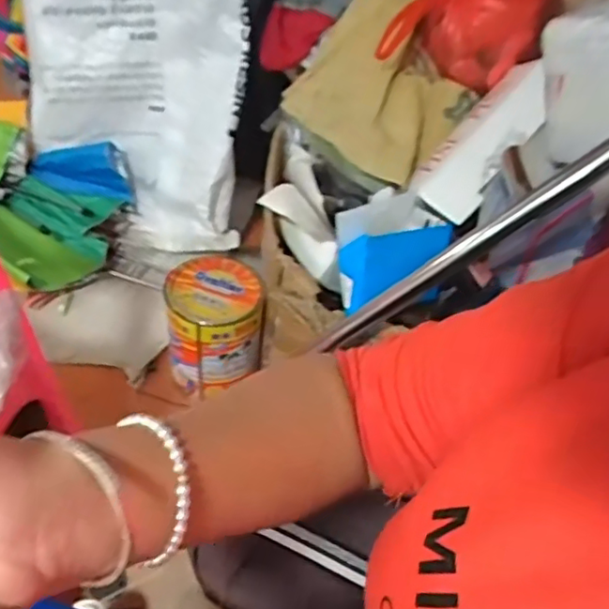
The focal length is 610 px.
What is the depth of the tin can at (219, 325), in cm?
99.1
